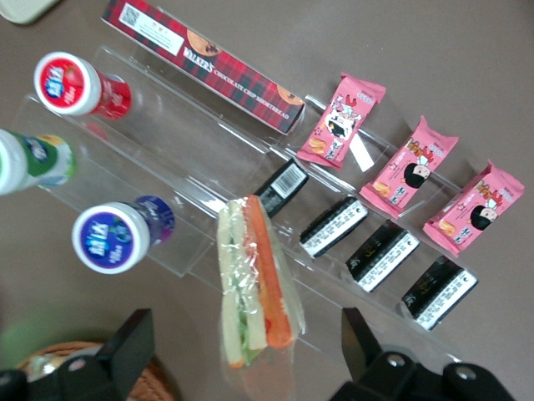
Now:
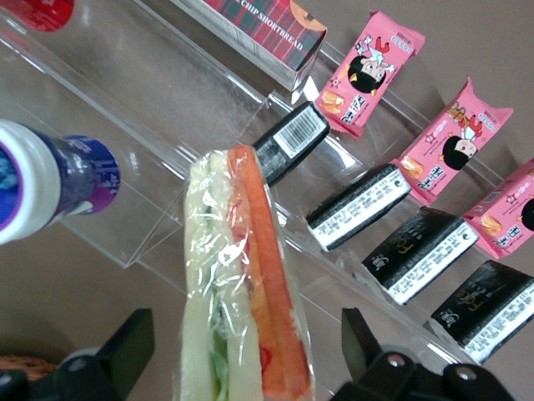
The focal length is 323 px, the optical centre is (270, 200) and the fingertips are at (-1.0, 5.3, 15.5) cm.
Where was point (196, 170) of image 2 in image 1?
[222, 214]
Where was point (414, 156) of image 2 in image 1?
[382, 180]
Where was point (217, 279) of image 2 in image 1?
[239, 283]
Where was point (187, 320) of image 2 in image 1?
[224, 307]
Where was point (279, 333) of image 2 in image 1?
[274, 311]
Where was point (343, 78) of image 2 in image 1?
[323, 127]
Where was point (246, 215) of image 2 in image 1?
[254, 243]
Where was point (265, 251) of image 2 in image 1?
[266, 265]
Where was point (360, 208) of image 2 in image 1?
[333, 228]
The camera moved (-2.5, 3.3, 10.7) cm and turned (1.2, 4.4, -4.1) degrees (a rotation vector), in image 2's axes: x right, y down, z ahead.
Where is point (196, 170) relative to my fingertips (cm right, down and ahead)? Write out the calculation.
Same point in image 1: (222, 214)
Lens distortion: small
Corrected for the turn = (222, 214) rotated by (-1.2, -4.4, 4.1) degrees = (195, 217)
Disparity in y = 217 − 170 = 47 px
Pixels from centre = 217 − 200 = 17 px
Depth = (focal length × move down − pixels from centre × move ahead) ÷ disparity = (323 × 3.3 − 17 × 10.7) ÷ 47 = (1065.9 − 181.9) ÷ 47 = 884 ÷ 47 = 18.8 cm
Right of the camera = (x − centre x) × depth ÷ focal length = (196 − 270) × 18.8 ÷ 323 = -4.3 cm
Down from the camera = (y − centre y) × depth ÷ focal length = (170 − 200) × 18.8 ÷ 323 = -1.7 cm
From the fingertips = (right, down, depth) − fingertips = (-4.3, -1.7, 18.8) − (-1.0, 5.3, 15.5) = (-3.3, -7.0, 3.3) cm
Would the fingertips close on that exact spot? no
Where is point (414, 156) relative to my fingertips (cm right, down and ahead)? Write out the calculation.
Same point in image 1: (382, 180)
Lens distortion: small
Corrected for the turn = (382, 180) rotated by (-1.2, -4.4, 4.1) degrees = (356, 194)
Disparity in x = 356 − 414 = -58 px
Pixels from centre = 356 − 270 = 86 px
Depth = (focal length × move right − pixels from centre × move ahead) ÷ disparity = (323 × (-2.5) − 86 × 10.7) ÷ (-58) = (-807.5 − 920.2) ÷ (-58) = -1727.7 ÷ (-58) = 29.8 cm
Right of the camera = (x − centre x) × depth ÷ focal length = (414 − 270) × 29.8 ÷ 323 = 13.3 cm
Down from the camera = (y − centre y) × depth ÷ focal length = (156 − 200) × 29.8 ÷ 323 = -4.1 cm
From the fingertips = (right, down, depth) − fingertips = (13.3, -4.1, 29.8) − (-1.0, 5.3, 15.5) = (14.3, -9.4, 14.3) cm
Would the fingertips close on that exact spot? no
